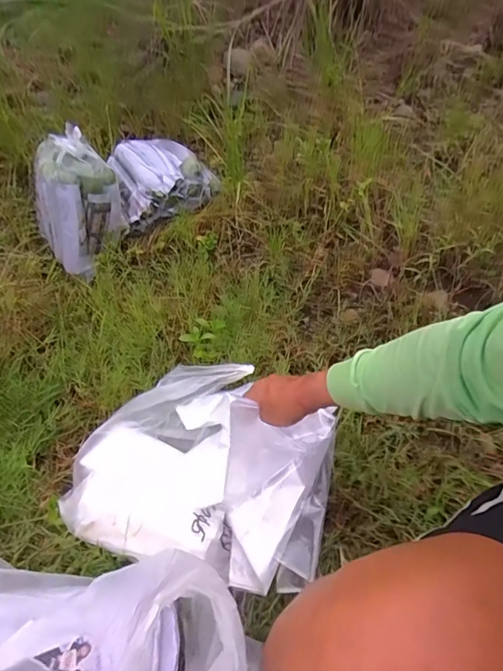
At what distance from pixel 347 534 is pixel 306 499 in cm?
11.3

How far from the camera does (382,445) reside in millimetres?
770

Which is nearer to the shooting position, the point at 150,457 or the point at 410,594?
the point at 410,594

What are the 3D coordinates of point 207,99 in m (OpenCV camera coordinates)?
(-0.150, -0.808, 1.514)

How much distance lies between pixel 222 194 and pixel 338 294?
1.388 feet

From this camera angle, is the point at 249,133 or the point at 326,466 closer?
the point at 326,466

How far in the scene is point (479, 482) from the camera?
0.72 meters

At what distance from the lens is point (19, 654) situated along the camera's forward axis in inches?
21.87

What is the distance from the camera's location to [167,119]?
1471 mm

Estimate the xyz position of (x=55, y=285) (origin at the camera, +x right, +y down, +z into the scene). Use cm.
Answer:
(-45.1, -11.5, 102.3)

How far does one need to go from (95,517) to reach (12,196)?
1012 millimetres

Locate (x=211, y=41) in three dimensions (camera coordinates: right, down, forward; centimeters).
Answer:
(-14.0, -104.0, 156.3)

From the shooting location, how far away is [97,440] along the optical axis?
699 mm

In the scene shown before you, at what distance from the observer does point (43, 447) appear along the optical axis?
0.75m

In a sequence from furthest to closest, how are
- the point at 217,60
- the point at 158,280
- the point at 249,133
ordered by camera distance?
the point at 217,60
the point at 249,133
the point at 158,280

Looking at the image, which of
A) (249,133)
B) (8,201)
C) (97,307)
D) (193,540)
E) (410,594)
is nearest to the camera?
(410,594)

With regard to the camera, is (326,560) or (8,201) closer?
(326,560)

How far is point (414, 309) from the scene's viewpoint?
3.136ft

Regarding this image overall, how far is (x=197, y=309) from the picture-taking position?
3.129 feet

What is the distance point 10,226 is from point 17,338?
53.4 cm

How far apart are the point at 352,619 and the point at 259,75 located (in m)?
1.82

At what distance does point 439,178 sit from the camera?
1.01 meters

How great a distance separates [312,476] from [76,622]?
0.36 metres
